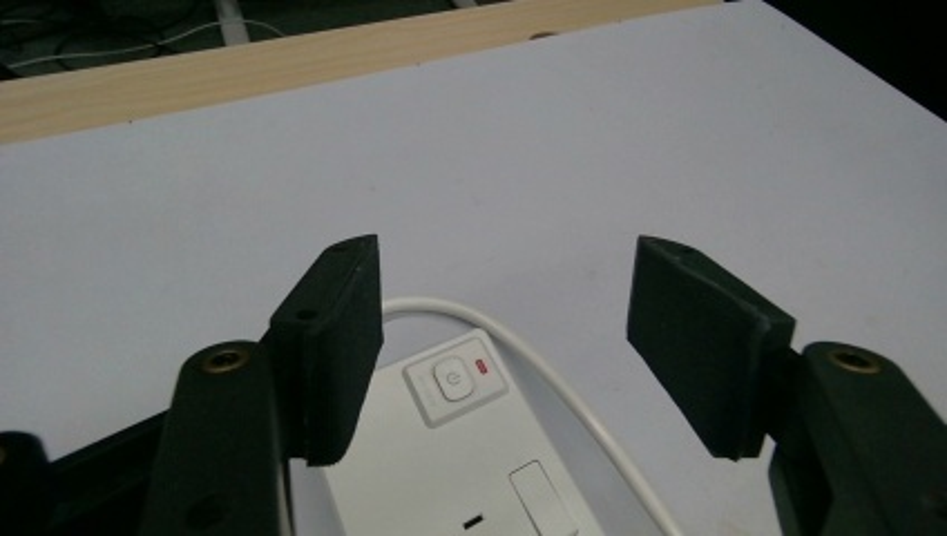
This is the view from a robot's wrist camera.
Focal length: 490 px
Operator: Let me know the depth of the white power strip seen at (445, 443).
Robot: The distance from the camera to the white power strip seen at (445, 443) is 7.6 inches.
